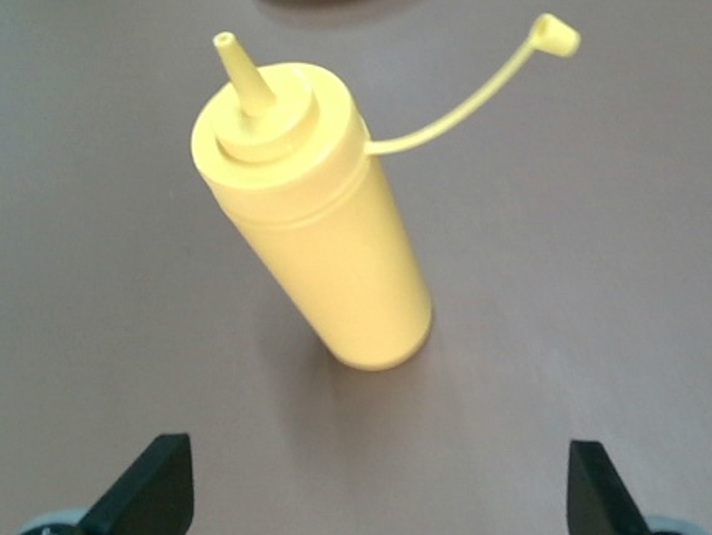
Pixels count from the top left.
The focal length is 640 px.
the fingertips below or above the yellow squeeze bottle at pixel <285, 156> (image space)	Below
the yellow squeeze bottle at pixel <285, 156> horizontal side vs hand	Left
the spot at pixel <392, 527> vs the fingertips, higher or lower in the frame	Lower
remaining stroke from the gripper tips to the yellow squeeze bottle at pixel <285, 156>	61mm
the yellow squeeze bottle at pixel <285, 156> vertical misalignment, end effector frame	75mm up
